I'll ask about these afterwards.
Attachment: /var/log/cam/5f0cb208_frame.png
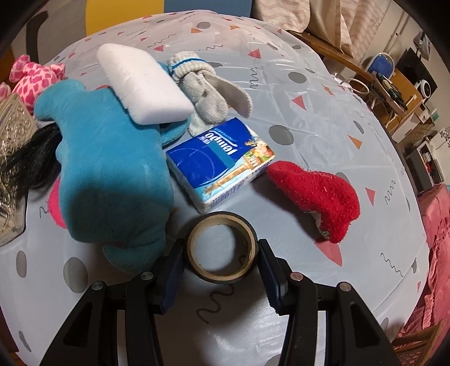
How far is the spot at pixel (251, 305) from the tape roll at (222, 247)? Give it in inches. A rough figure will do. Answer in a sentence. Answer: The 3D distance between the spot at pixel (251, 305) and the tape roll at (222, 247) comes to 2 in.
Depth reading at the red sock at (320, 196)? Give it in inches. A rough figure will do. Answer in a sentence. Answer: The red sock at (320, 196) appears at a camera distance of 4 in.
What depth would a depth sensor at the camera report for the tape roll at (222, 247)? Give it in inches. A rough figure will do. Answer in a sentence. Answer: The camera sees the tape roll at (222, 247) at a depth of 5 in.
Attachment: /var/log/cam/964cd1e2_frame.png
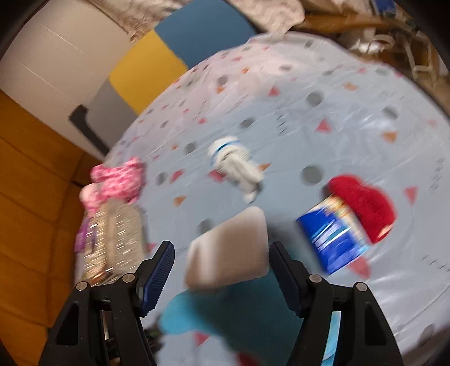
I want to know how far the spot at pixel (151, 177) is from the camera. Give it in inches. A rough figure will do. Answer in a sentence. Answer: The distance between the camera and the spot at pixel (151, 177) comes out to 17 in.
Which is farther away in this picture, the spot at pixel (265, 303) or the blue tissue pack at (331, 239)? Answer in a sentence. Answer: Of the spot at pixel (265, 303) and the blue tissue pack at (331, 239), the one with the larger depth is the spot at pixel (265, 303).
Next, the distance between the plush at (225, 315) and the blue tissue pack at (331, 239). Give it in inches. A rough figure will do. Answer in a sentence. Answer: The distance separating the plush at (225, 315) and the blue tissue pack at (331, 239) is roughly 6 in.
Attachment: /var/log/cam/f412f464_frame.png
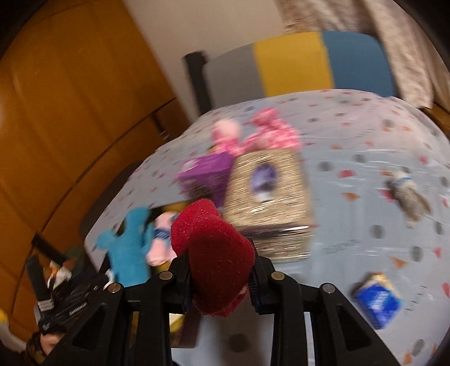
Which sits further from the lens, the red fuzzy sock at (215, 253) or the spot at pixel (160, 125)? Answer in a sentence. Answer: Of the spot at pixel (160, 125) and the red fuzzy sock at (215, 253), the one farther from the camera is the spot at pixel (160, 125).
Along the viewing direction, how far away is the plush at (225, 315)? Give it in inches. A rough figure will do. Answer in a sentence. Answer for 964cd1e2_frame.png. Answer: Looking through the camera, the plush at (225, 315) is about 7 in away.
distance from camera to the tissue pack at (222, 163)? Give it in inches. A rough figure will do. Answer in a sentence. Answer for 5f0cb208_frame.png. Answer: The distance between the lens and the tissue pack at (222, 163) is 5 in.
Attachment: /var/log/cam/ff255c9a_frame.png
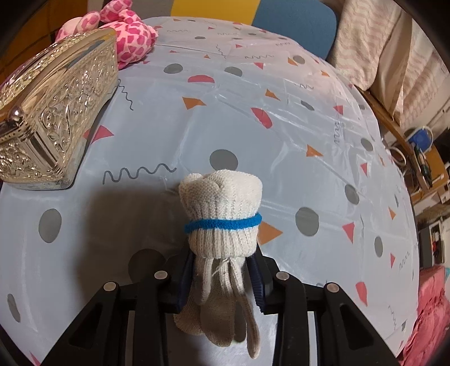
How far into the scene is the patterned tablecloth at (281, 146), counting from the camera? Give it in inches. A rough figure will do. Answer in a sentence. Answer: Seen from the camera, the patterned tablecloth at (281, 146) lies at a depth of 7 in.
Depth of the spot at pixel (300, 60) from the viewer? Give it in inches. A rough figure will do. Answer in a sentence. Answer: Relative to the camera, the spot at pixel (300, 60) sits at a depth of 11 in.
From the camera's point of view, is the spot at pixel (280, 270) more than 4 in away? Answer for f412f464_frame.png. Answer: Yes.
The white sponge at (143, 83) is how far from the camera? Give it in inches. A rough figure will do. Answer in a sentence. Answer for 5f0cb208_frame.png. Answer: From where the picture was taken, the white sponge at (143, 83) is about 3 in away.
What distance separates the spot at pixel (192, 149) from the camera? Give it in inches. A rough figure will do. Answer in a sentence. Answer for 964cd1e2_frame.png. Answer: The spot at pixel (192, 149) is at a depth of 14 in.
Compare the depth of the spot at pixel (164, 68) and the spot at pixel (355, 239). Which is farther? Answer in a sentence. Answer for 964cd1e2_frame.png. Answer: Comparing how far the spot at pixel (164, 68) and the spot at pixel (355, 239) are from the camera, the farther is the spot at pixel (164, 68).
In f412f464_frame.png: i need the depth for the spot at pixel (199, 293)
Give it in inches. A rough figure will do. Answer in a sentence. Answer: The distance between the camera and the spot at pixel (199, 293) comes out to 3 in.
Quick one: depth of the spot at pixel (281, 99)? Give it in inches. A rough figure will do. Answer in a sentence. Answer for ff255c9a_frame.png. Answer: The spot at pixel (281, 99) is at a depth of 9 in.
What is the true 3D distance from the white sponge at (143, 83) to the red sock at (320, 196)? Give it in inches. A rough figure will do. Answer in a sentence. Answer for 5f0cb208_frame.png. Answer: The actual distance between the white sponge at (143, 83) and the red sock at (320, 196) is close to 6 in.
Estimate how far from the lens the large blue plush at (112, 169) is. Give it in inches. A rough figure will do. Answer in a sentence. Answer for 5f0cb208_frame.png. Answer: The depth of the large blue plush at (112, 169) is 3 in.
